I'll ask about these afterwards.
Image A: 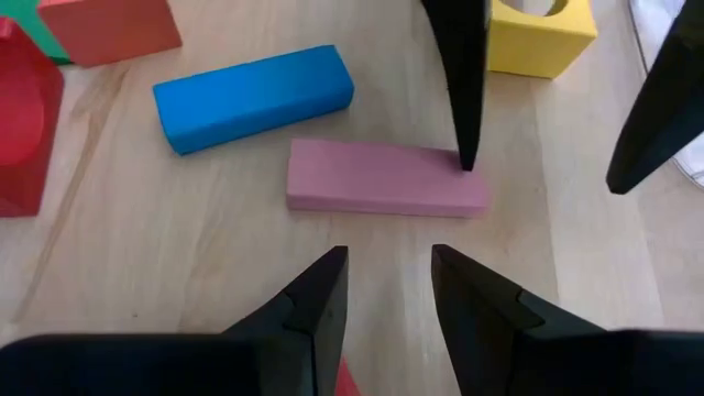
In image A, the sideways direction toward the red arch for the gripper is left.
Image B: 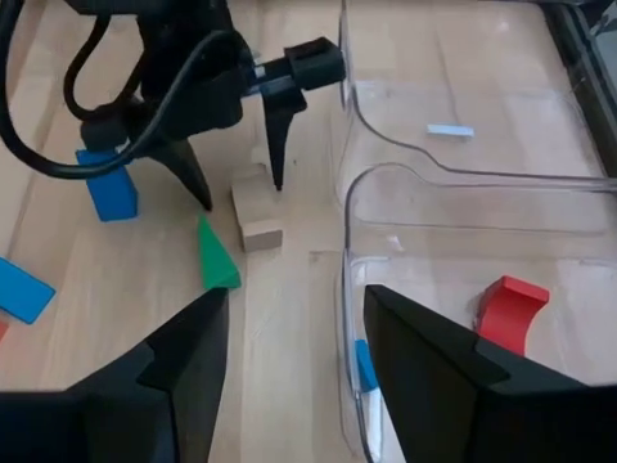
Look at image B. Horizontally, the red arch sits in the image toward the right.
